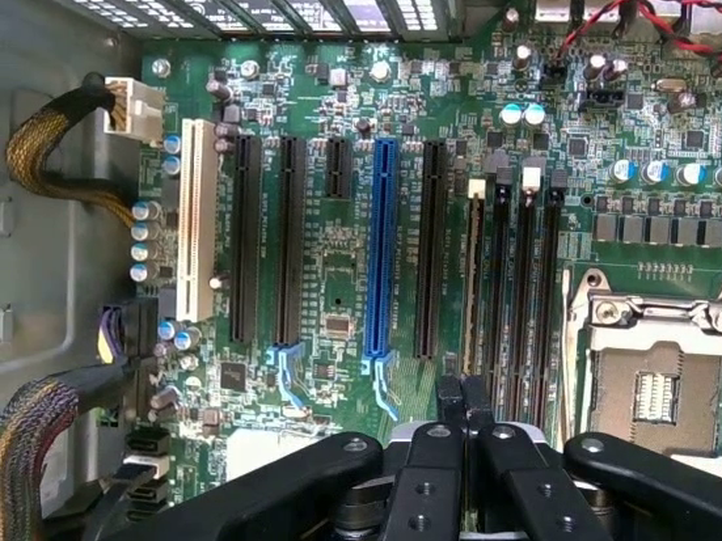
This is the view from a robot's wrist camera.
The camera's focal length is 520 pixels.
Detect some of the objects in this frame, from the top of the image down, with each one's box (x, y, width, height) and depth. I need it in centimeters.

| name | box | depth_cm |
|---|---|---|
| silver capacitor | [512, 45, 20, 26] | 20.0 |
| silver capacitor | [583, 54, 24, 27] | 19.7 |
| silver capacitor | [601, 59, 27, 24] | 19.6 |
| silver capacitor | [206, 80, 26, 22] | 21.5 |
| white PCI slot | [176, 119, 42, 203] | 21.5 |
| black PCIe slot | [229, 135, 33, 208] | 22.2 |
| black PCIe slot | [274, 138, 33, 209] | 21.4 |
| black RAM slot | [325, 138, 27, 61] | 21.2 |
| blue PCIe slot | [363, 139, 35, 220] | 21.4 |
| black PCIe slot | [414, 140, 34, 219] | 20.9 |
| black PCIe slot | [482, 183, 29, 220] | 21.5 |
| black PCIe slot | [529, 189, 34, 239] | 21.1 |
| black PCIe slot | [506, 191, 31, 229] | 20.8 |
| black PCIe slot | [463, 194, 22, 181] | 20.9 |
| silver capacitor | [131, 221, 30, 21] | 22.5 |
| silver capacitor | [131, 242, 30, 20] | 22.5 |

